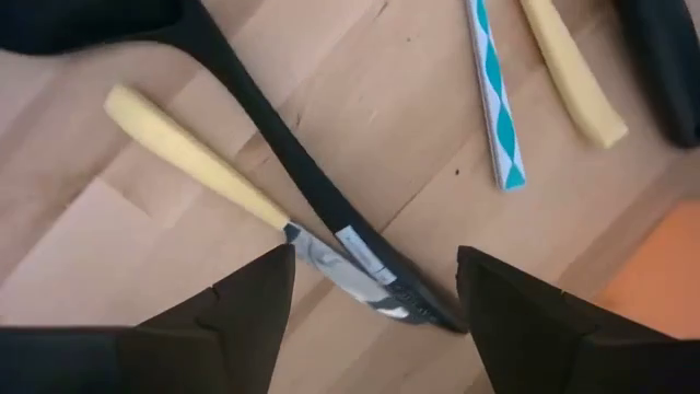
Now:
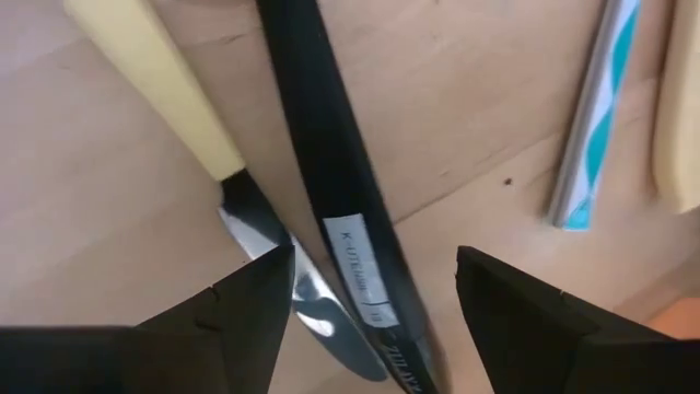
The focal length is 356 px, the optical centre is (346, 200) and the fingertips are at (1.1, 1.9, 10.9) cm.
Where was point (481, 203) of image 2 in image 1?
[444, 190]
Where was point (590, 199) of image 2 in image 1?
[516, 166]
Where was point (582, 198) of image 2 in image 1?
[510, 167]
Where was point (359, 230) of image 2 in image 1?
[353, 234]
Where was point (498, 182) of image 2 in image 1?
[450, 174]
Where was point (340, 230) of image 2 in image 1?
[344, 236]
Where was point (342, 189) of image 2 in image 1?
[338, 215]
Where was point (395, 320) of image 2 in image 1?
[393, 276]
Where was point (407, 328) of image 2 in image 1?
[403, 279]
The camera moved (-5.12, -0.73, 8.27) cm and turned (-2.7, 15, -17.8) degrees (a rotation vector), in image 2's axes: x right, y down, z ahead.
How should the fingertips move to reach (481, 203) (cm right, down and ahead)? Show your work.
In image 1: (444, 190)
Lens distortion: small
With the camera's turn undone = (444, 190) rotated by (2.7, -15, 17.8) degrees = (351, 189)
Disparity in x = 351 - 481 = -130 px
Pixels from centre = 351 - 346 = 5 px
Depth = (focal length × move right - pixels from centre × move ahead) / disparity = (356 × (-5.12) - 5 × 8.27) / (-130) = (-1822.72 - 41.35) / (-130) = -1864.07 / (-130) = 14.3 cm
Right of the camera = (x - centre x) × depth / focal length = (481 - 346) × 14.3 / 356 = 5.4 cm
Down from the camera = (y - centre y) × depth / focal length = (203 - 200) × 14.3 / 356 = 0.1 cm
From the fingertips = (right, down, depth) - fingertips = (5.4, 0.1, 14.3) - (1.1, 1.9, 10.9) = (4.3, -1.8, 3.4) cm
Would the fingertips close on that exact spot? no
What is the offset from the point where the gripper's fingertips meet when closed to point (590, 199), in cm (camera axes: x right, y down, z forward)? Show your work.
In image 1: (516, 166)
Lens distortion: small
With the camera's turn undone = (516, 166) rotated by (2.7, -15, 17.8) degrees = (418, 188)
Disparity in x = 418 - 590 = -172 px
Pixels from centre = 418 - 346 = 72 px
Depth = (focal length × move right - pixels from centre × move ahead) / disparity = (356 × (-5.12) - 72 × 8.27) / (-172) = (-1822.72 - 595.44) / (-172) = -2418.16 / (-172) = 14.1 cm
Right of the camera = (x - centre x) × depth / focal length = (590 - 346) × 14.1 / 356 = 9.7 cm
Down from the camera = (y - centre y) × depth / focal length = (199 - 200) × 14.1 / 356 = 0.0 cm
From the fingertips = (right, down, depth) - fingertips = (9.7, 0.0, 14.1) - (1.1, 1.9, 10.9) = (8.6, -1.9, 3.2) cm
Would the fingertips close on that exact spot? no
